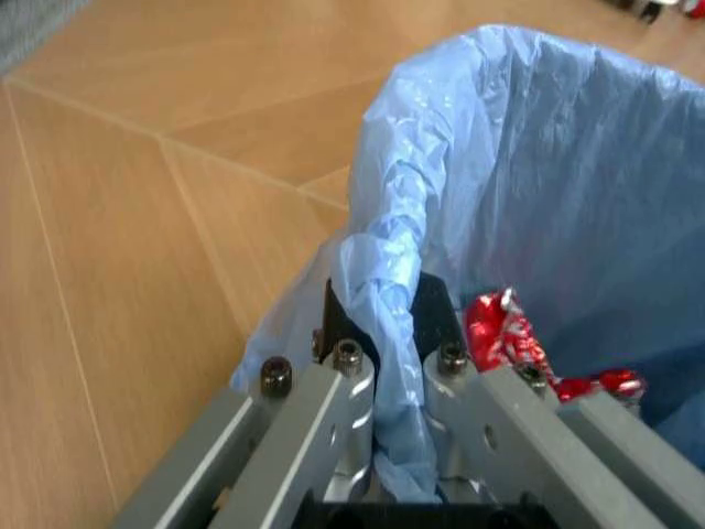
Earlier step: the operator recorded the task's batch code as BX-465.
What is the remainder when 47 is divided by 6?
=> The remainder is 5, because 6 multiplied by 7 equals 42.
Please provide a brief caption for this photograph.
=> Robot gripper grasping a plastic liner
How far away from the viewer does point (43, 106) sit, in metres?
=> From the lens, point (43, 106) is about 0.461 m away.
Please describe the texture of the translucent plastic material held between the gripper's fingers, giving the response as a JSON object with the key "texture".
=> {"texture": "wrinkled"}
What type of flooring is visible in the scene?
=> The floor has a brown, wood-like surface with visible seams.
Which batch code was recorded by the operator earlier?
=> BX-465
